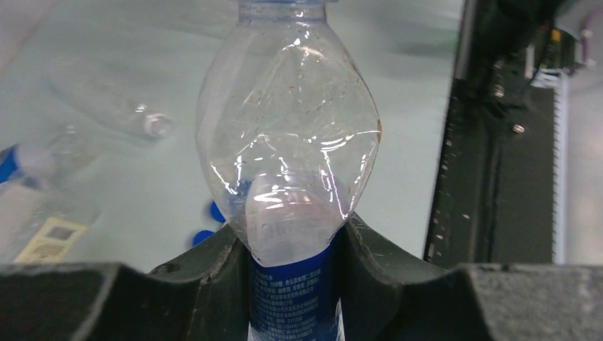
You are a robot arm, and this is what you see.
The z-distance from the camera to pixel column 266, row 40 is ten centimetres.
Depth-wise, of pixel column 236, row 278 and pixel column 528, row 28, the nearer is pixel column 236, row 278.
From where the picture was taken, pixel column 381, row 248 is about nine centimetres away.
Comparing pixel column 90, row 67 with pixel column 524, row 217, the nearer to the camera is pixel column 524, row 217.
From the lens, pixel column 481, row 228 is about thirty-three centimetres away.
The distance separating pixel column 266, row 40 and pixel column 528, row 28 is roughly thirty-nine centimetres.
